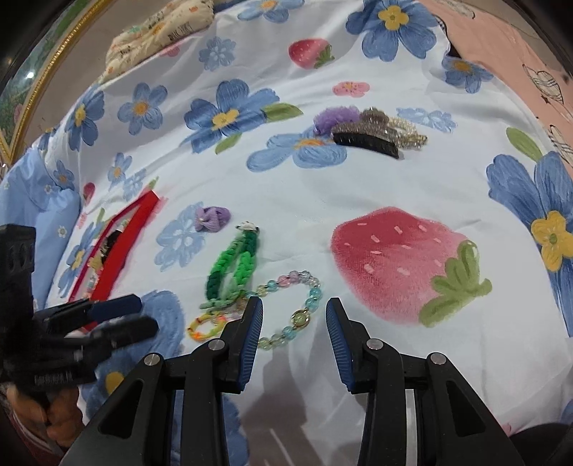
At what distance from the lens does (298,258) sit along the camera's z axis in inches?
6.87

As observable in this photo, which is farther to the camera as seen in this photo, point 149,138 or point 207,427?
point 149,138

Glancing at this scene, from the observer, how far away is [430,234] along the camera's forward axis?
14.6 centimetres

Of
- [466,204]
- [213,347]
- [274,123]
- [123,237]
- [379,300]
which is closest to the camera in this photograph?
[213,347]

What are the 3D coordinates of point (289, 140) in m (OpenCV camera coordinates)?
(-0.003, -0.165, 0.319)

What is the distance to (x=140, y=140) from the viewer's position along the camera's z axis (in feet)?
1.671

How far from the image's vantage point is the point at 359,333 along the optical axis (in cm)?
8.8

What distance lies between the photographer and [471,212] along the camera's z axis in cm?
14.1

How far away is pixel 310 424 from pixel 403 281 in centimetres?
10.5

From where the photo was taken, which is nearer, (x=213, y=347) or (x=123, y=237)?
(x=213, y=347)

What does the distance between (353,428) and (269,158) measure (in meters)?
0.301

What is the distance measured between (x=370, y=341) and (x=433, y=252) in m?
0.094

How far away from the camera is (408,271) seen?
5.03 inches

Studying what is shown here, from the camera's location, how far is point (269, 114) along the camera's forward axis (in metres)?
0.405

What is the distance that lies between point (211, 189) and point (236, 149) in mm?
109

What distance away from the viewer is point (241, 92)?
47.0 centimetres

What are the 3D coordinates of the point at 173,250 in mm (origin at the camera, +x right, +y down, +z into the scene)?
(-149, 5, 252)

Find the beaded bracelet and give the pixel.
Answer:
(292, 305)
